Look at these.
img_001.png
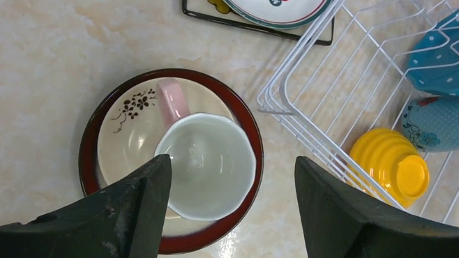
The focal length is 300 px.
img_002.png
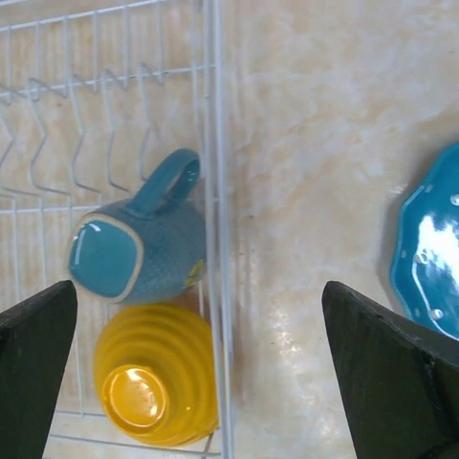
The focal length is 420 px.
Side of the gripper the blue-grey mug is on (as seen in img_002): left
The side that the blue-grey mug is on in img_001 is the right.
